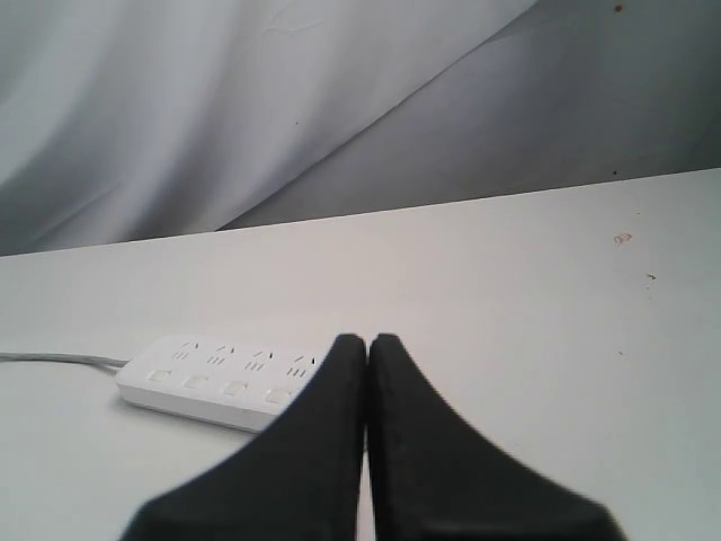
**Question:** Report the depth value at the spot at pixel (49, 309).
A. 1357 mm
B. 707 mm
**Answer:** B. 707 mm

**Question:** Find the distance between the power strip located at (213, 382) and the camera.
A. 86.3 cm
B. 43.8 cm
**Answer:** B. 43.8 cm

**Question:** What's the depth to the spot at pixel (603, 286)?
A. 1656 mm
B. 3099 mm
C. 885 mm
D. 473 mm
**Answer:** D. 473 mm

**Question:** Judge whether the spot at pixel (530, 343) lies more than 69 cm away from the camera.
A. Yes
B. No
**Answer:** B. No

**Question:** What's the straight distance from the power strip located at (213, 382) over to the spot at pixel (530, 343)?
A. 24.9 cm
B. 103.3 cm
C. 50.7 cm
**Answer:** A. 24.9 cm

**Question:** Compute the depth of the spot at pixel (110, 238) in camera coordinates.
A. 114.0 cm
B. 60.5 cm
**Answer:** A. 114.0 cm

